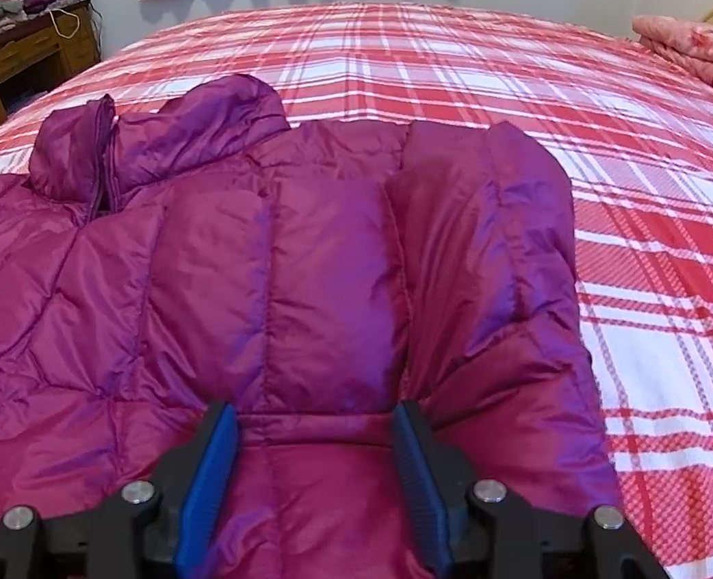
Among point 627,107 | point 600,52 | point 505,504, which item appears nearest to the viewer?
point 505,504

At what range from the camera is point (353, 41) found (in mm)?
543

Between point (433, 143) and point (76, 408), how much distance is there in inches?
7.11

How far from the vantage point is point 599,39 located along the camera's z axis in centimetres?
78.1

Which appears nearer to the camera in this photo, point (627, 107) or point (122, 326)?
point (122, 326)

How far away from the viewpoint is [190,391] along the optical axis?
12.3cm

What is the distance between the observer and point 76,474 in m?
0.095

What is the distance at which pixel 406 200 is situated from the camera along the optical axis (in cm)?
15.2

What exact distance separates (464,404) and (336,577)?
0.185ft

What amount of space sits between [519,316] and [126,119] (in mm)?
248

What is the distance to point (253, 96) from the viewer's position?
0.828ft

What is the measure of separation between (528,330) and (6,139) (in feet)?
1.979

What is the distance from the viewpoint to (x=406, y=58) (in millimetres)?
458

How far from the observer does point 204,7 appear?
1724 mm

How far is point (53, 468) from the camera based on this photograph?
0.306 ft

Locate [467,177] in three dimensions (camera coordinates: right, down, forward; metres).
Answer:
(0.041, -0.040, 0.145)

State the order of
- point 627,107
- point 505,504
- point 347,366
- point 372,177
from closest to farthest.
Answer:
1. point 505,504
2. point 347,366
3. point 372,177
4. point 627,107

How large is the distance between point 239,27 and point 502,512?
3.100 feet

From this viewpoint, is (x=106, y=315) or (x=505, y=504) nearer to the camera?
(x=505, y=504)

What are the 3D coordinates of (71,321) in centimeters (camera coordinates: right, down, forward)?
(-10.9, 1.1, 13.4)

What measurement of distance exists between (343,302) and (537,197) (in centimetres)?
8.2

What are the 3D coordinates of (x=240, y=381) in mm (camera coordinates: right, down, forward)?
(-35, 28, 122)

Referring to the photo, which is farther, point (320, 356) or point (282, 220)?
point (282, 220)
